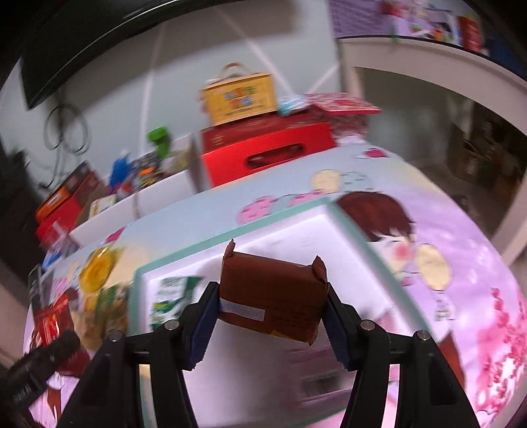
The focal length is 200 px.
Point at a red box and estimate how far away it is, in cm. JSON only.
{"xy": [240, 149], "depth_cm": 43.4}
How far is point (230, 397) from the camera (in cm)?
14.4
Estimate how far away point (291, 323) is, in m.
0.10
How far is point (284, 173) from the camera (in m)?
0.38
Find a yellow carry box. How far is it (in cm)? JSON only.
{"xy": [242, 97], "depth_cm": 48.9}
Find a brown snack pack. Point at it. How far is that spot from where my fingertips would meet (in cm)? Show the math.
Where the fingertips would meet: pixel (268, 288), depth ≈ 12.9 cm
Brown snack pack: pixel (269, 296), depth ≈ 10.1 cm
Ahead = object depth − fingertip depth = 10.1 − 12.9 = -2.8 cm
Right of the fingertips ≈ 0.0 cm
Down from the fingertips ≈ -0.4 cm
Total distance = √(ahead² + right² + down²) = √((-2.8)² + 0.0² + (-0.4)²) = 2.8 cm
